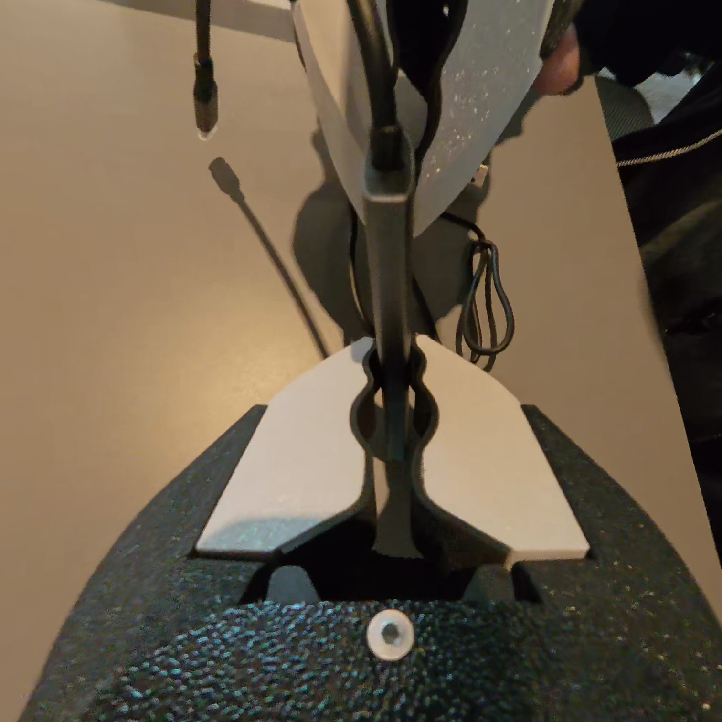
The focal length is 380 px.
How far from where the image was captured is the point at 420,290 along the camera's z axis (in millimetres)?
201

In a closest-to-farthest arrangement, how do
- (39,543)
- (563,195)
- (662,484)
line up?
(39,543)
(662,484)
(563,195)

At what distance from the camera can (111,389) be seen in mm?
166

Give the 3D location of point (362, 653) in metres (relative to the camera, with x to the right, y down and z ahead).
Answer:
(0.000, 0.036, 0.046)

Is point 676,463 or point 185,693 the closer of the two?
point 185,693

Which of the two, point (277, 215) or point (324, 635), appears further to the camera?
point (277, 215)

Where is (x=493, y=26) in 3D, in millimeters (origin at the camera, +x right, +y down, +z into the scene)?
(33, -83, 96)

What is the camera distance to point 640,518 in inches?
2.44

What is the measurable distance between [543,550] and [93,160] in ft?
0.791

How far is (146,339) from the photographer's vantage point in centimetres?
17.4

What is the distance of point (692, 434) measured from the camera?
235mm

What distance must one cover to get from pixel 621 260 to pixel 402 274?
0.714 feet

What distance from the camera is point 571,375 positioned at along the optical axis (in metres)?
0.201

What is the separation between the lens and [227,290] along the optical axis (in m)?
0.187

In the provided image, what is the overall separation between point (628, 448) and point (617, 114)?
315 millimetres

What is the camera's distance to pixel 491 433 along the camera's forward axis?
0.082 m

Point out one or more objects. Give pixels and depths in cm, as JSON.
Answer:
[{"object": "table", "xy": [86, 264], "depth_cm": 18.1}, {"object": "hub", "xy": [386, 264], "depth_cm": 8.6}]

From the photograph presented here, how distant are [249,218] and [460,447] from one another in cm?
16.8
